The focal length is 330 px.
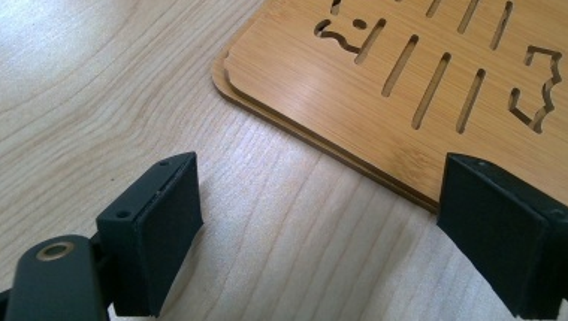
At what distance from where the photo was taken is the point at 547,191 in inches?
4.35

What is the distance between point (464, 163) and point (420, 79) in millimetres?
53

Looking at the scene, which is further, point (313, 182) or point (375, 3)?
point (375, 3)

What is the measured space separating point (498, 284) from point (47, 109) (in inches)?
5.72

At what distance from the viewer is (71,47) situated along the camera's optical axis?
4.93 inches

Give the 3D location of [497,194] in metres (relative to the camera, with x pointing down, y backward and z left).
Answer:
(0.008, -0.070, -0.047)

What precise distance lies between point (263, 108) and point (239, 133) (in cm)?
1.3

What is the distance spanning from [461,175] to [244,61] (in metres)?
0.08

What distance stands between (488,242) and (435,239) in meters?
0.04

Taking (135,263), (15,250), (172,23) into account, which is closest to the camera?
(135,263)

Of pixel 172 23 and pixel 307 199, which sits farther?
pixel 172 23

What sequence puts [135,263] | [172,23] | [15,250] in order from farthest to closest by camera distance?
[172,23] > [15,250] > [135,263]

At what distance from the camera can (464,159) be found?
8.3 cm

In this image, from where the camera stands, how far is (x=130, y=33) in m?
0.13

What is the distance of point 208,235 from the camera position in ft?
0.34

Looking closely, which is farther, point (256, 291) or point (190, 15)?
point (190, 15)

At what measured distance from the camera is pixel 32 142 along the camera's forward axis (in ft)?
0.36

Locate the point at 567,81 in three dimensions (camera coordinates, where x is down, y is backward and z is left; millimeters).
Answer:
(-33, -129, -117)

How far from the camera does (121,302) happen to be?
6.6 centimetres

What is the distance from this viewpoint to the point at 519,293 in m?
0.07

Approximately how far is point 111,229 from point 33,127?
0.255 feet

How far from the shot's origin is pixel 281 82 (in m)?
0.12

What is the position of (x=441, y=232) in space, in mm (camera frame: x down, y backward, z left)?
(25, -110, -54)
